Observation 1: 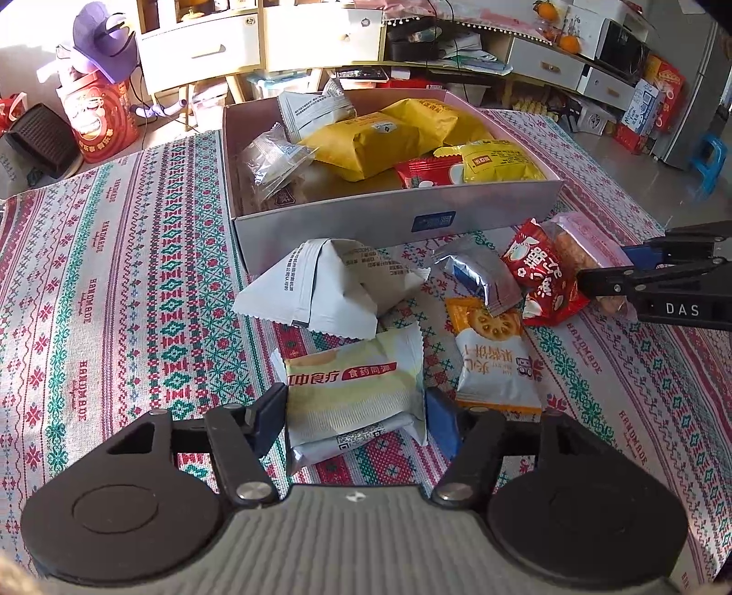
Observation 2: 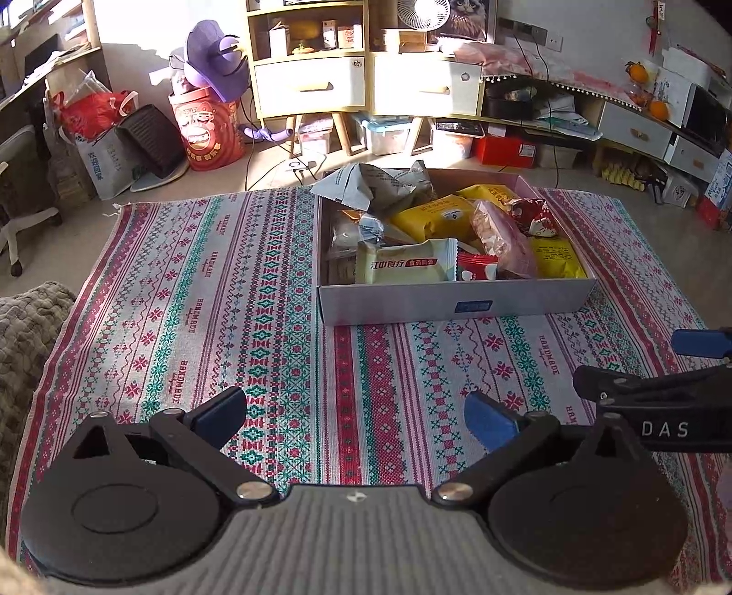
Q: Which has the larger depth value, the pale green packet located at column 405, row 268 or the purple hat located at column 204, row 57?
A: purple hat
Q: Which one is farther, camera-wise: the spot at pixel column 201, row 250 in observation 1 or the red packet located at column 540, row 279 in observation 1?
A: spot at pixel column 201, row 250 in observation 1
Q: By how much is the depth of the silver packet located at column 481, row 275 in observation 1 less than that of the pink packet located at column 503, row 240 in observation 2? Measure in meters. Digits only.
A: 0.062
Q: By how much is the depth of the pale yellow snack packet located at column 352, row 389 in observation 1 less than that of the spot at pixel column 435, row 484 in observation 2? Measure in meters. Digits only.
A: 0.049
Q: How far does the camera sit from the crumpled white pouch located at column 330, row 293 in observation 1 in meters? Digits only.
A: 0.153
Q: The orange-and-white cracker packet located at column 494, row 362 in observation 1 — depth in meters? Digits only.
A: 0.164
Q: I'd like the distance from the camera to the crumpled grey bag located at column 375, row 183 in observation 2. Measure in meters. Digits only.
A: 0.318
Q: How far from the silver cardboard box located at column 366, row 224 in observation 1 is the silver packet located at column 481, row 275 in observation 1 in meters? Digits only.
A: 0.075
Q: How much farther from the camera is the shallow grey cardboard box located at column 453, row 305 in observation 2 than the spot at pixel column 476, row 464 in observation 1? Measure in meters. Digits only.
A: 0.198
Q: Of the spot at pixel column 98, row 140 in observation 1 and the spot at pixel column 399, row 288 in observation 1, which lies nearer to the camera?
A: spot at pixel column 399, row 288 in observation 1
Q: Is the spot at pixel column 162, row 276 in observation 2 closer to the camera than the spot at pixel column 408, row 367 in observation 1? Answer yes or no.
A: no
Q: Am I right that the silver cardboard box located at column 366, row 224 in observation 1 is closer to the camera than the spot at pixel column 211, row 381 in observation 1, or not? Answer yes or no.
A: no
